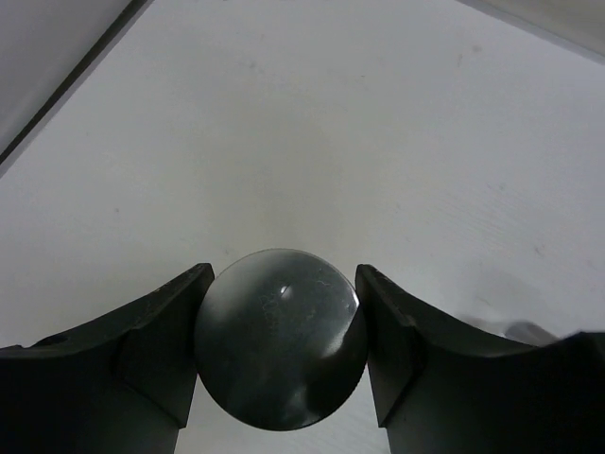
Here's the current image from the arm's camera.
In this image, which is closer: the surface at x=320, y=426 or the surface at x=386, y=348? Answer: the surface at x=386, y=348
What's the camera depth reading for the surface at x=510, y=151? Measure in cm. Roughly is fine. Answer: 33 cm
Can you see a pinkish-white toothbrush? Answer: no
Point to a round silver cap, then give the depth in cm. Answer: x=281, y=340, 10 cm
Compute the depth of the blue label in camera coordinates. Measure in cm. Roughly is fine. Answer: can't see any blue label
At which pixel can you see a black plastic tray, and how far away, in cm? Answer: not visible
